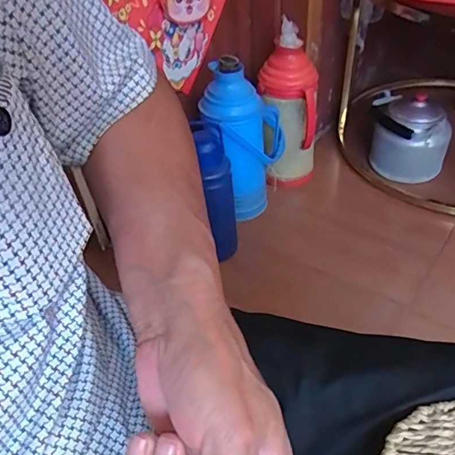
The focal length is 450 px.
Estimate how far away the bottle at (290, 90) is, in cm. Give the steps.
Endpoints: (289, 19), (283, 184)
Actual size: about 43.7 cm
Apparent size = sqrt((289 - 283)^2 + (184 - 19)^2) = 165 px
Distance from the camera = focal length * actual size / apparent size = 450 * 43.7 / 165 = 119.2 cm
